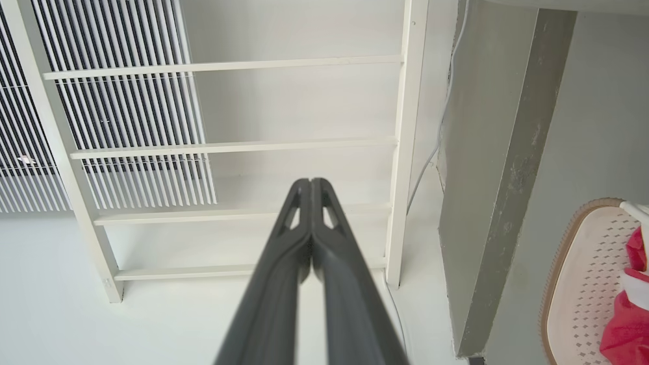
What distance is there between the spot at (438,153) and the spot at (373,223)? (in cm) Just the number.
Answer: 31.7
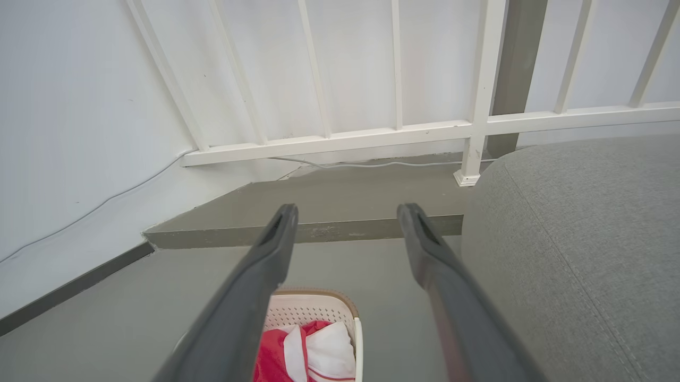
What distance is there between the spot at (611,185) and the spot at (296,60)? (in cm) Just the number.
Answer: 84.0
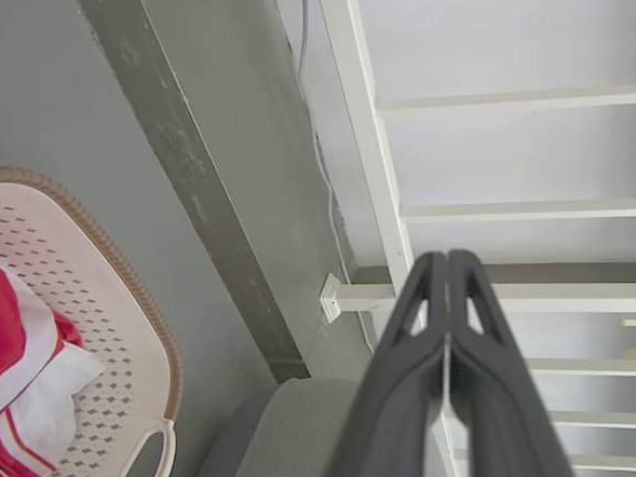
What distance is there between the spot at (543,1) and the spot at (552,146)? (in cm) Just the number.
Answer: 27.8
